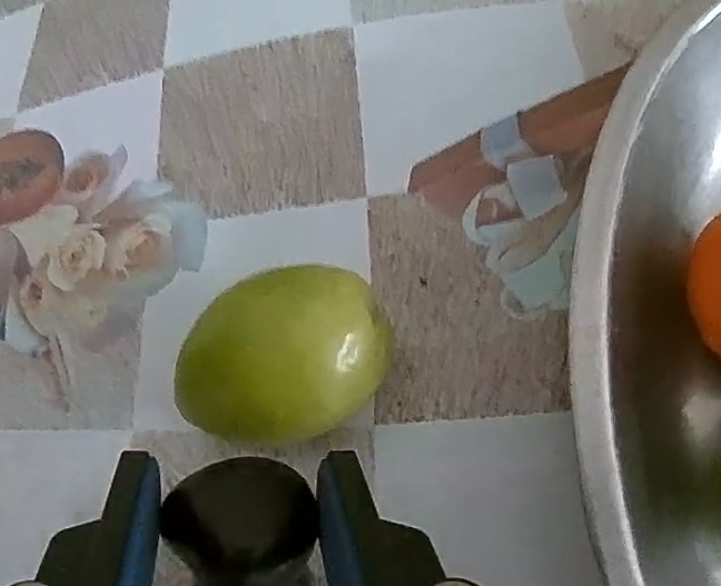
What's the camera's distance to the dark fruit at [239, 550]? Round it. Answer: Somewhere near 4 in.
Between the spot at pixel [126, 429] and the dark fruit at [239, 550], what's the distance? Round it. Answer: About 3 in, straight-line.
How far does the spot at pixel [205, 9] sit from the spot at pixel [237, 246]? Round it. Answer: Roughly 4 in in a straight line.
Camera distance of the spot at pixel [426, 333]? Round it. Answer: That's 7 in.
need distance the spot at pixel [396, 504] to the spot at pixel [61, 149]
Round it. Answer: 6 in
